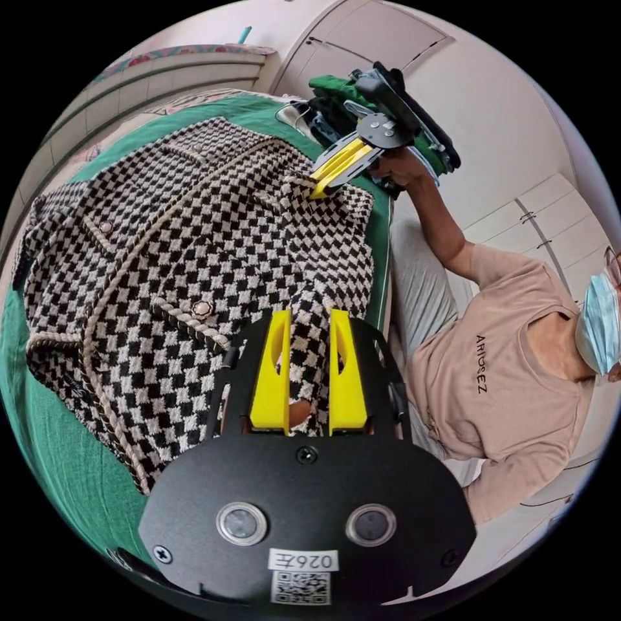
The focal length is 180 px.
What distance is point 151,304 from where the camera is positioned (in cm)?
18.4

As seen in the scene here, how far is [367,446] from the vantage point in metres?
0.048

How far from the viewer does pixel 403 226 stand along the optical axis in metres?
0.449

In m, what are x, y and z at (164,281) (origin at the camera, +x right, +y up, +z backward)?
(-0.204, 0.047, -0.200)

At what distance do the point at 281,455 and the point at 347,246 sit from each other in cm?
35.0

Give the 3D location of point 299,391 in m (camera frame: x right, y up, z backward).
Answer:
(-0.016, -0.086, -0.199)

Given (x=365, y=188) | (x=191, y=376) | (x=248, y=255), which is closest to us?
(x=191, y=376)

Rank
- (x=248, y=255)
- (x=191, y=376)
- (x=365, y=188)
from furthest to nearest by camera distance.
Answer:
(x=365, y=188), (x=248, y=255), (x=191, y=376)

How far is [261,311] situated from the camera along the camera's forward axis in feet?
0.796

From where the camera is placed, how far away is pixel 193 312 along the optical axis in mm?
210

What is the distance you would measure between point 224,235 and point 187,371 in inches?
8.17

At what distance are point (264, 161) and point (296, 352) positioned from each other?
0.387m

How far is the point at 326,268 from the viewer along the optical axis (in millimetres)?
295

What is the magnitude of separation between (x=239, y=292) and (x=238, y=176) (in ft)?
0.736

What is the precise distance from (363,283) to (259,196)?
255 millimetres

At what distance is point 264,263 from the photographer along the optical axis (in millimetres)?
268

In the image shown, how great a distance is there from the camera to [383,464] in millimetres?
43

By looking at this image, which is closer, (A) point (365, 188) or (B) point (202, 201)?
(B) point (202, 201)

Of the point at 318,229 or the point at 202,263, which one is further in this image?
the point at 318,229

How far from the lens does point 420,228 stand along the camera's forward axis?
1.507 ft

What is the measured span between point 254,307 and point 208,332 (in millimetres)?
70

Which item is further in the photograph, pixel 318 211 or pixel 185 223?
pixel 318 211

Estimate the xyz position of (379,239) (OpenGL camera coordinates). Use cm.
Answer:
(18.5, 21.1, -46.1)
